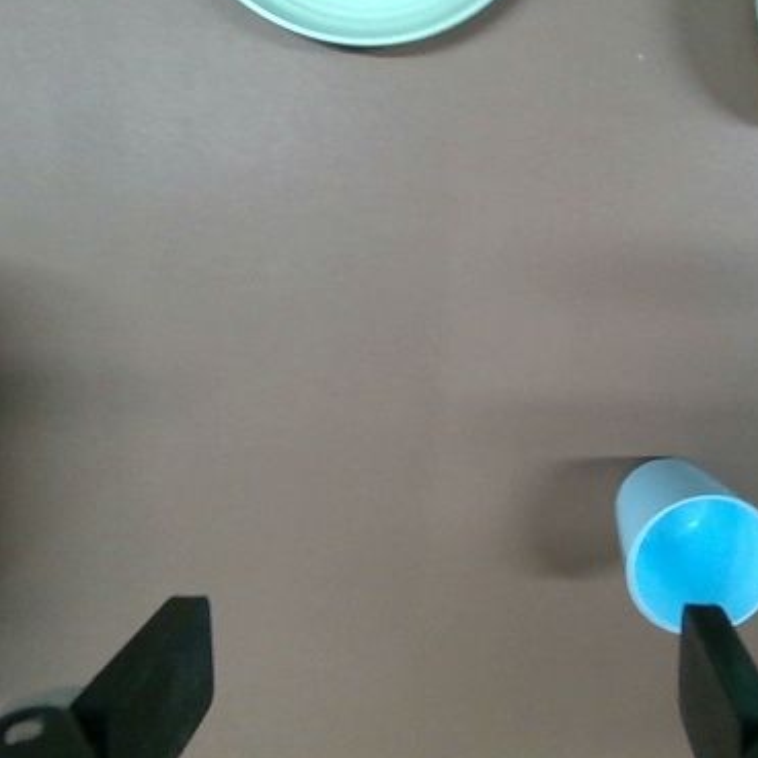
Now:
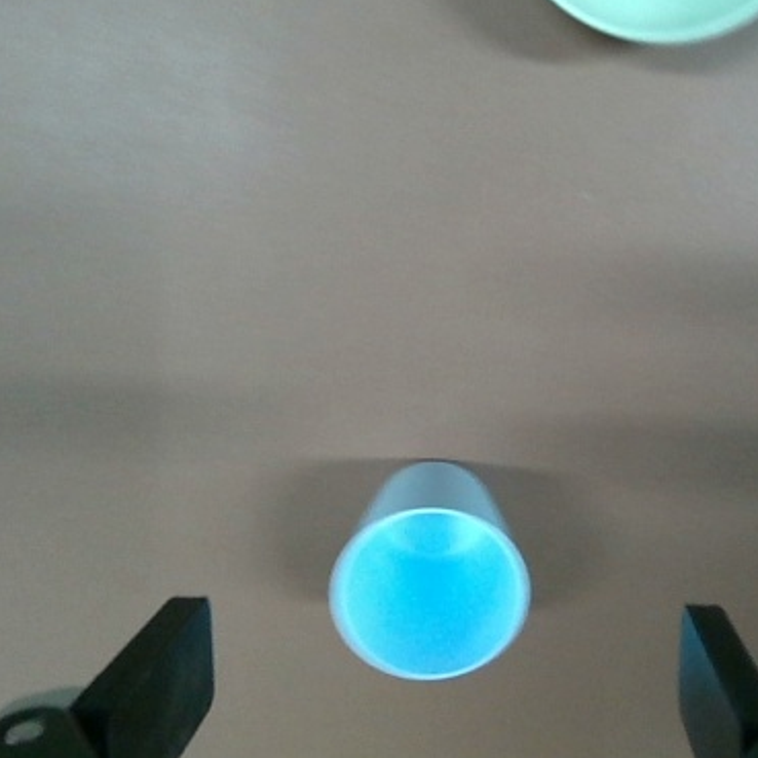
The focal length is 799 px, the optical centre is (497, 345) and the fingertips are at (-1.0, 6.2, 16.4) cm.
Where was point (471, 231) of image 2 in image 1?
[702, 265]
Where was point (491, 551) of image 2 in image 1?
[754, 527]
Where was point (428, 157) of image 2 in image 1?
[670, 205]
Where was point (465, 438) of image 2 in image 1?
[692, 438]
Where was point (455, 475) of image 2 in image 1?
[686, 469]
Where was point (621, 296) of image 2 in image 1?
out of view
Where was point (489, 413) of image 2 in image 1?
[713, 417]
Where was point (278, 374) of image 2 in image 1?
[540, 388]
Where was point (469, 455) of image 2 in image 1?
[695, 452]
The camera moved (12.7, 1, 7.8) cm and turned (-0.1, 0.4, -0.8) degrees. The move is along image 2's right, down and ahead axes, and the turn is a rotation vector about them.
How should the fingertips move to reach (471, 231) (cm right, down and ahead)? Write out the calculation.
Same point in image 1: (702, 265)
Lens distortion: small
Corrected for the turn = (702, 265) rotated by (0.1, -0.4, 0.8) degrees = (697, 267)
Disparity in x = 697 - 471 = 226 px
Pixels from centre = 697 - 497 = 200 px
Depth = (focal length × move right - pixels from centre × move ahead) / disparity = (799 × 12.7 - 200 × 7.8) / 226 = (10147.3 - 1560) / 226 = 8587.3 / 226 = 38.0 cm
Right of the camera = (x - centre x) × depth / focal length = (471 - 497) × 38.0 / 799 = -1.2 cm
Down from the camera = (y - centre y) × depth / focal length = (231 - 345) × 38.0 / 799 = -5.4 cm
Offset = (right, down, depth) - fingertips = (-1.2, -5.4, 38.0) - (-1.0, 6.2, 16.4) = (-0.2, -11.6, 21.6) cm
Between the fingers? no
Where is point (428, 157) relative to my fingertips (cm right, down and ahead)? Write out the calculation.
Same point in image 1: (670, 205)
Lens distortion: small
Corrected for the turn = (670, 205) rotated by (0.1, -0.4, 0.8) degrees = (666, 206)
Disparity in x = 666 - 428 = 238 px
Pixels from centre = 666 - 497 = 169 px
Depth = (focal length × move right - pixels from centre × move ahead) / disparity = (799 × 12.7 - 169 × 7.8) / 238 = (10147.3 - 1318.2) / 238 = 8829.1 / 238 = 37.1 cm
Right of the camera = (x - centre x) × depth / focal length = (428 - 497) × 37.1 / 799 = -3.2 cm
Down from the camera = (y - centre y) × depth / focal length = (157 - 345) × 37.1 / 799 = -8.7 cm
Offset = (right, down, depth) - fingertips = (-3.2, -8.7, 37.1) - (-1.0, 6.2, 16.4) = (-2.2, -14.9, 20.7) cm
Between the fingers? no
